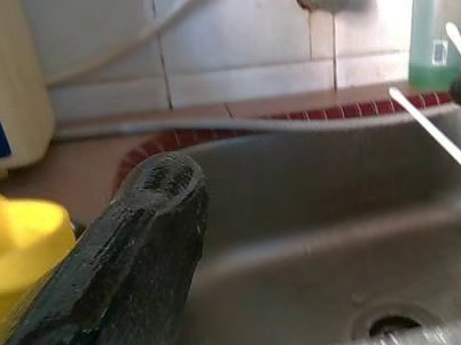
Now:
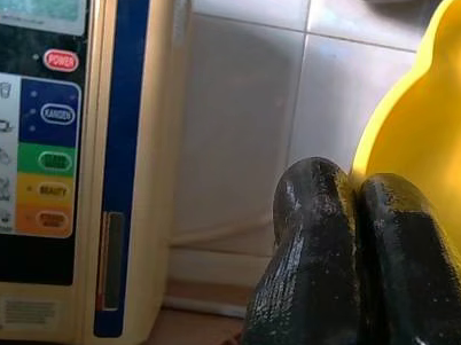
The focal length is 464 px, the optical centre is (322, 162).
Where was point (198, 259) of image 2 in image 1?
[86, 93]
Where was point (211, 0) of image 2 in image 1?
out of view
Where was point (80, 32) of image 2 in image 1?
out of view
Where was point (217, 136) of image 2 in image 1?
out of view
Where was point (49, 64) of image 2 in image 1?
out of view
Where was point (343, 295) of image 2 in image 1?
on the gripper
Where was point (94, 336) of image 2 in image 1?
out of view
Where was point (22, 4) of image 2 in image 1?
out of view
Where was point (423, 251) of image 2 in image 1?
on the gripper
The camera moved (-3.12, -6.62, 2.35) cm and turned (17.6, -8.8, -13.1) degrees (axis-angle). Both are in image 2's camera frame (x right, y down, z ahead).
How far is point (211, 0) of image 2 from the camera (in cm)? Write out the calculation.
Match in image 1: out of view, so can't triangulate
Depth by eye ≈ 45.8 cm
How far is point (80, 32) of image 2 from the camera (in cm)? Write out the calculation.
Match in image 1: out of view, so can't triangulate
Depth by eye ≈ 28.2 cm
